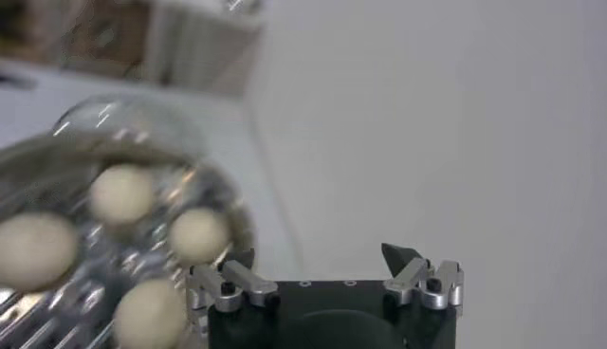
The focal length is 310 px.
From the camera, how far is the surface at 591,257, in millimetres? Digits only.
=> 279
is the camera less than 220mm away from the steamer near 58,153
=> no
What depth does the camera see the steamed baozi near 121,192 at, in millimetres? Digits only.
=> 389
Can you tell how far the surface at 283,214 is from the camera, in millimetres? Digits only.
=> 731
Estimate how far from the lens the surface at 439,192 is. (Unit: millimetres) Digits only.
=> 406
